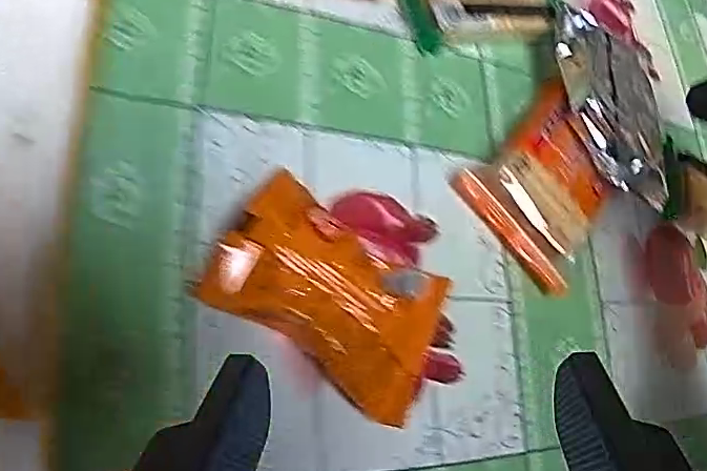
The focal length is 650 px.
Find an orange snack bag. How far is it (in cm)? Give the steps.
Location: (293, 271)
Opposite edges: (232, 229), (425, 360)
Size in the image = √((425 - 232)² + (360 - 229)²) = 233 px
Physical size ≈ 8.6 cm
Distance from the camera = focal length · physical size / size in the image = 650 · 8.6 / 233 = 24.0 cm
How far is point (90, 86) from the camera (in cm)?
20.8
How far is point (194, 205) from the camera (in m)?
0.216
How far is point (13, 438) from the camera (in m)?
0.154
